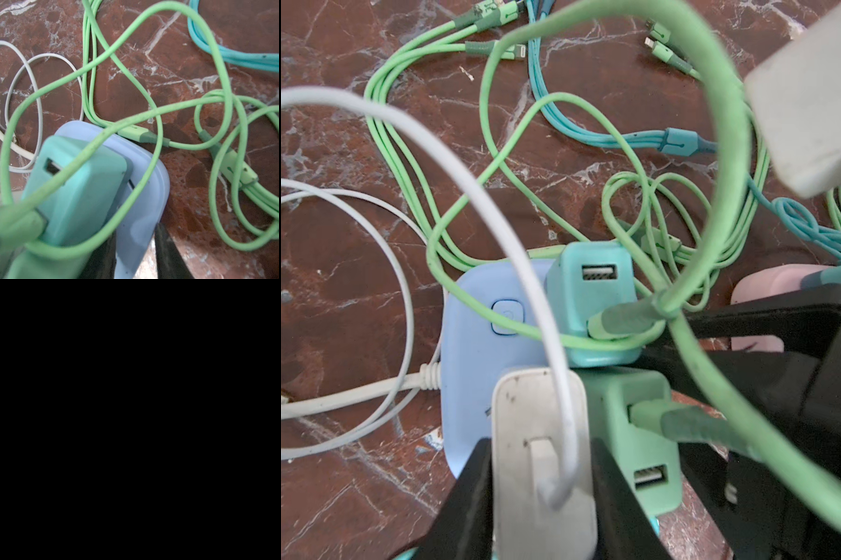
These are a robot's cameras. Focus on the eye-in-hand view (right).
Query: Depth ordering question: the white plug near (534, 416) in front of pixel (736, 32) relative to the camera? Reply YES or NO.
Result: YES
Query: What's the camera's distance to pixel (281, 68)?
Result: 17.2 cm
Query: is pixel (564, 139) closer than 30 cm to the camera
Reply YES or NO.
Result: YES
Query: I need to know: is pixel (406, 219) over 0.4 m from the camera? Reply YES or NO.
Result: NO
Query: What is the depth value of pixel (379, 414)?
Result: 15.2 cm
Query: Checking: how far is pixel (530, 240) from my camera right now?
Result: 18.7 cm
